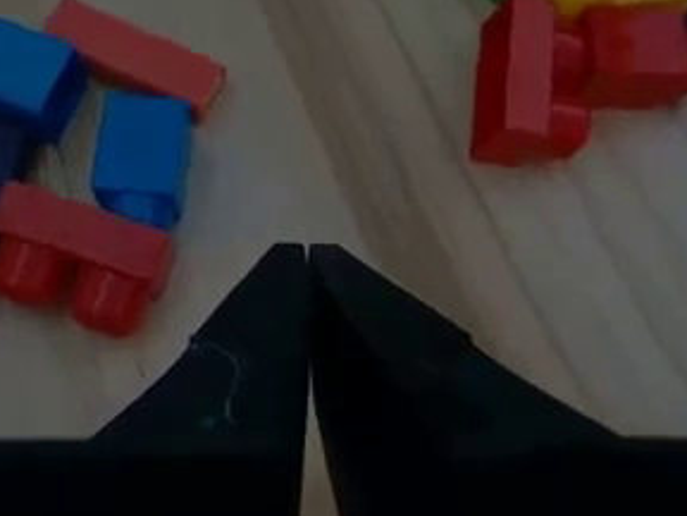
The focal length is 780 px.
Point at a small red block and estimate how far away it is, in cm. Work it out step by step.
Position in the image: (661, 63)
Edges: (654, 5), (654, 106)
Size in pixels = 106 − 5 = 101 px
Actual size ≈ 4.1 cm
Distance = focal length × actual size / size in pixels = 780 × 4.1 / 101 = 31.7 cm
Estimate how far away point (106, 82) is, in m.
0.327
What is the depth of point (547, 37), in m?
0.304
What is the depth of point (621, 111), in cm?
32.9
